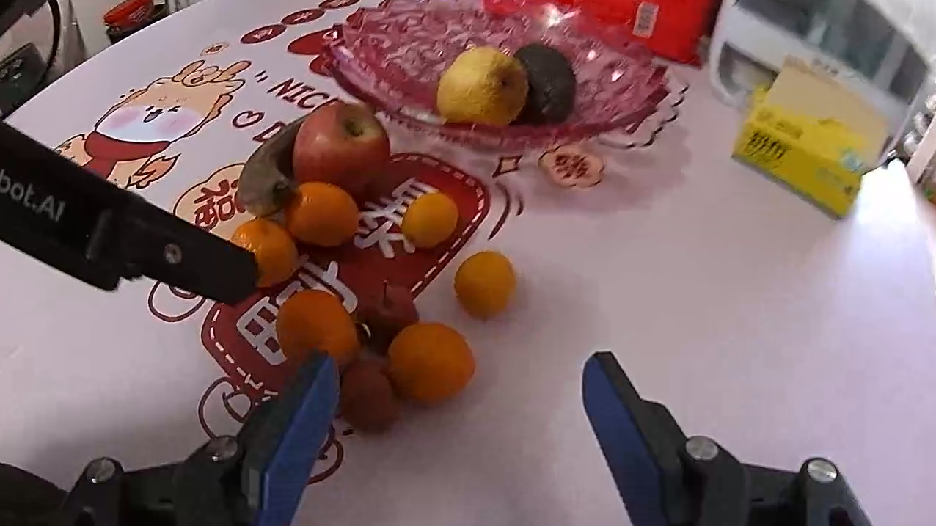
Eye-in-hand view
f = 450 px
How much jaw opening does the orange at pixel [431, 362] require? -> 39 millimetres or so.
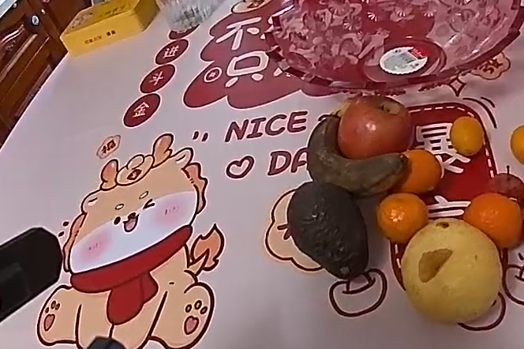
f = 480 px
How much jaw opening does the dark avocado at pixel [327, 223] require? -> 56 millimetres or so.
